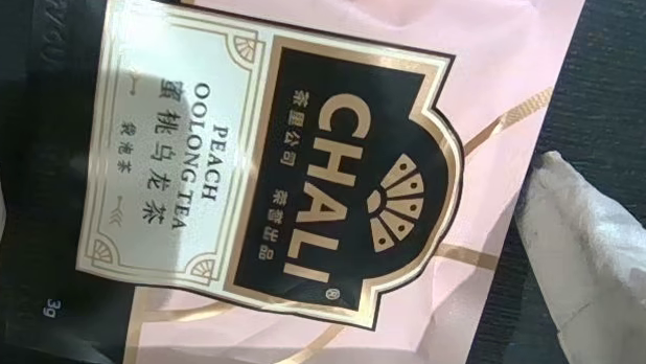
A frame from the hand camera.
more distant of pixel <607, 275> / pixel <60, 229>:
pixel <60, 229>
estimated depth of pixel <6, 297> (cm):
12
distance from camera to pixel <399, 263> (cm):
13
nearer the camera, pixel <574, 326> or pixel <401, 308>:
pixel <574, 326>
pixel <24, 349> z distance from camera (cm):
13
